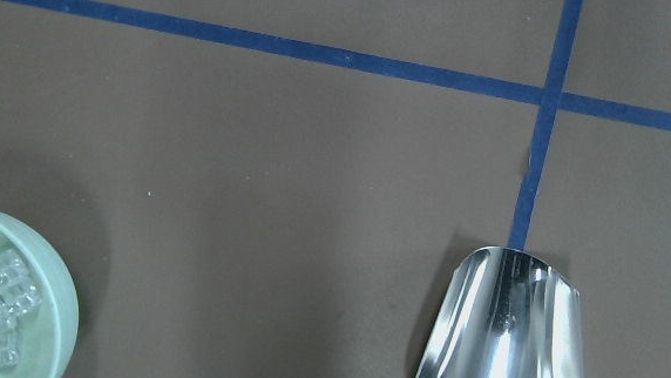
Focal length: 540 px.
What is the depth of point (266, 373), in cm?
33.2
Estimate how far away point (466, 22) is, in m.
0.310
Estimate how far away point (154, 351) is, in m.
0.336
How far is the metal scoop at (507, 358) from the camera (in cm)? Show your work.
True size ≈ 9.1 cm
Endpoints: (422, 358), (582, 358)
Apparent size = 582 - 422 = 160 px
Distance = focal length · true size / apparent size = 540 · 9.1 / 160 = 30.7 cm
